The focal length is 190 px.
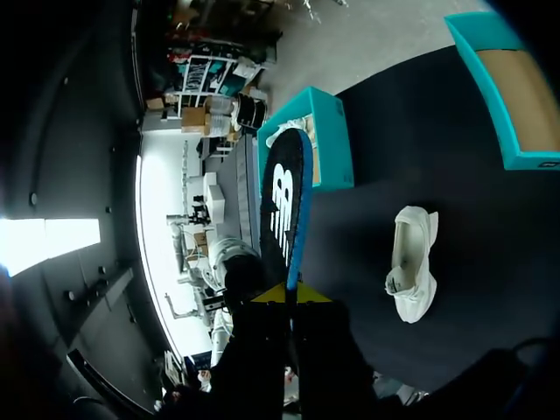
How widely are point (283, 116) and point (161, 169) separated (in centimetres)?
449.3

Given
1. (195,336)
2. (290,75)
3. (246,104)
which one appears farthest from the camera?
(195,336)

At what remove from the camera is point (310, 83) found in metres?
1.70

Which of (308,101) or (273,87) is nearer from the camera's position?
(308,101)

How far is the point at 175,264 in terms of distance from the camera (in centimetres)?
129.0

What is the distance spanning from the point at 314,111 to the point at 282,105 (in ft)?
7.14

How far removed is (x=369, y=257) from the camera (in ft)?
1.61

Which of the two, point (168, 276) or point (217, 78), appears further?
point (168, 276)

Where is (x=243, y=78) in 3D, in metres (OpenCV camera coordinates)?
(-0.938, -2.653, 2.740)

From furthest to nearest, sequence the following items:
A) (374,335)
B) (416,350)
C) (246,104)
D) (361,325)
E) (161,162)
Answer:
(161,162) → (246,104) → (361,325) → (374,335) → (416,350)

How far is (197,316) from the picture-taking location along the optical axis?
1.61 meters

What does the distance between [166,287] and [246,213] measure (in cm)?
413.8

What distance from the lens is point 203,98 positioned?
3.19 meters

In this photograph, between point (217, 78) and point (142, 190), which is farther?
point (142, 190)

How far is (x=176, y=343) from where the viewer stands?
11.656ft

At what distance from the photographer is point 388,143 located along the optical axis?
40.7cm

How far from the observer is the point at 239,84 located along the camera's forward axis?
2.82m

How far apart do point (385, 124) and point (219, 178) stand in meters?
2.05

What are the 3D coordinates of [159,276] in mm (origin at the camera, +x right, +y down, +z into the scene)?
(-3344, 1527, 3576)

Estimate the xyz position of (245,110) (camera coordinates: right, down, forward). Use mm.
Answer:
(-391, -877, 1324)

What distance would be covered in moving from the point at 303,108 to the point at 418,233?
504 millimetres

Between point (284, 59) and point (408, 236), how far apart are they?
296.5cm

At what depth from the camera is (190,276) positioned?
4.094 ft
